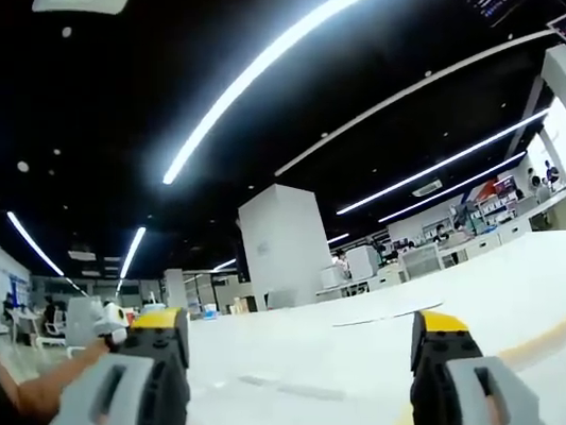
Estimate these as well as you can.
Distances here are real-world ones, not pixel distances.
- how far the spot at 316,125 from the spot at 427,97
Round it.
- About 170 cm.
- Can you tell me which is farther away, the spot at 324,37 or the spot at 316,125?
- The spot at 316,125.
- What is the depth value of the spot at 291,88? Round it.
- About 218 cm.
- please estimate depth for the spot at 427,97
Round it.
- About 237 cm.
